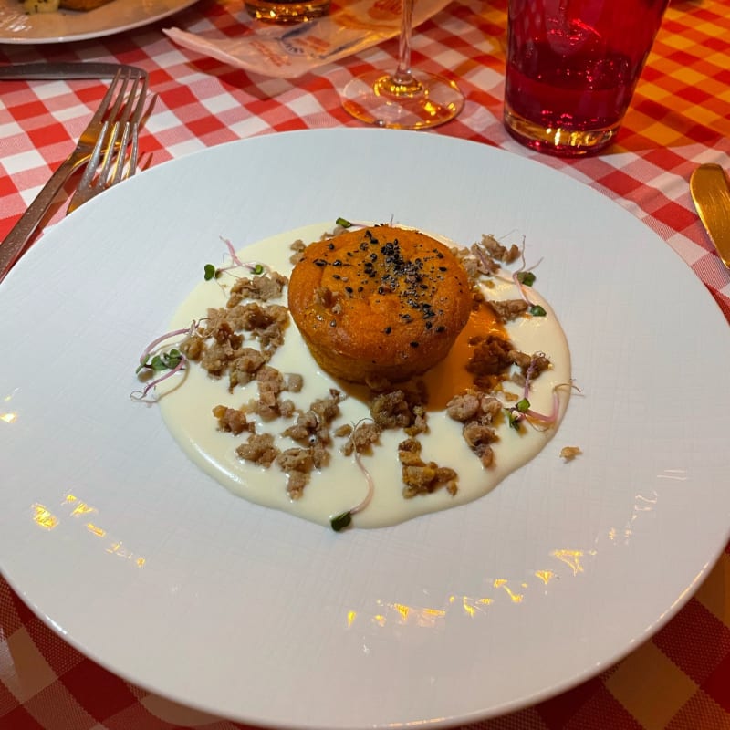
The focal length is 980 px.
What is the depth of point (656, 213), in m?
0.471
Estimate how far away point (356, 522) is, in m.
0.331
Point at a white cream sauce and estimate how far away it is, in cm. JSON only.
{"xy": [318, 384], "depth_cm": 37.8}
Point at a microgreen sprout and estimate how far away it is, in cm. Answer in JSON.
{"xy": [366, 500], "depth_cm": 33.7}
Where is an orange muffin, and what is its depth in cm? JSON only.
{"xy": [380, 302], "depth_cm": 37.1}
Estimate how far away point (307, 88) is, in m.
0.555
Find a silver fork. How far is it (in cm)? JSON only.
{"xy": [109, 163], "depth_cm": 47.4}
